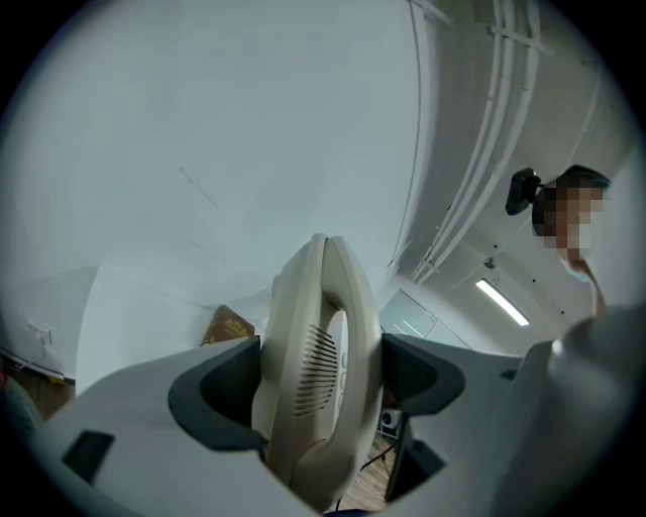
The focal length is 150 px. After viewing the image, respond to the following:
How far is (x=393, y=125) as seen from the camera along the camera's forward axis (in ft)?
1.731

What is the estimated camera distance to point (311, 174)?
1.478ft

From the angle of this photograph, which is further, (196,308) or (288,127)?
(196,308)

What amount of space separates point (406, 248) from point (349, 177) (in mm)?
2181

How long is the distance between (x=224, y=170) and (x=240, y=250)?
9.42 inches

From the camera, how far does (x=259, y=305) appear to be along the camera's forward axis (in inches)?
26.11

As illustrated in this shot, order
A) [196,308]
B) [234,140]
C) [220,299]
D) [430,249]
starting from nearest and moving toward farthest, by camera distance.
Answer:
[234,140]
[196,308]
[220,299]
[430,249]

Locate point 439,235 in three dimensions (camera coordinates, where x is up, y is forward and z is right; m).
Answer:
(0.316, 1.733, 1.575)

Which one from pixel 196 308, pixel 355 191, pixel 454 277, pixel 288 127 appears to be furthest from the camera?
pixel 454 277

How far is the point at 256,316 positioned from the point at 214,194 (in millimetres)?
591

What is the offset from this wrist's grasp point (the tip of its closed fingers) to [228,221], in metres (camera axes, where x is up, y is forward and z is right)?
(0.155, 0.257, -0.257)

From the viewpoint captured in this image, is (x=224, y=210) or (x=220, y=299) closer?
(x=224, y=210)

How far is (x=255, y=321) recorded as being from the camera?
0.698 m

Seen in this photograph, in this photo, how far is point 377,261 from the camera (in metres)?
1.529

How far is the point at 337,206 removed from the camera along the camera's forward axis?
0.628 m

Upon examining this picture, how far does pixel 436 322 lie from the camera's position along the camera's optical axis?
8.303ft

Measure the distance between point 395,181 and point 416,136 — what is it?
0.322 meters

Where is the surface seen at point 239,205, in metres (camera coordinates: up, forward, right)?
(0.142, 0.363, -0.215)

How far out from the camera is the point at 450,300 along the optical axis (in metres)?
2.605

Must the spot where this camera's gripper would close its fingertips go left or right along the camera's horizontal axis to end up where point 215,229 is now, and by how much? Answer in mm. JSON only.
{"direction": "left", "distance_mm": 287}

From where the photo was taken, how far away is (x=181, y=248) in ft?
1.016

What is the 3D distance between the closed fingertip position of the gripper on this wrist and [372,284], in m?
2.109

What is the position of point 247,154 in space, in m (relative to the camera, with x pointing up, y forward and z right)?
(0.248, 0.300, -0.174)

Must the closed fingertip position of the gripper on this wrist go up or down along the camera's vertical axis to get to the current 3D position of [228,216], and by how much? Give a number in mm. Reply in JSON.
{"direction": "up", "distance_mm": 167}

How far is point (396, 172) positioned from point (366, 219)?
1.114 ft

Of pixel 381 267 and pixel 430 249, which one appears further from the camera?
pixel 430 249

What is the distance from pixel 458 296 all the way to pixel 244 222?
155.32 inches
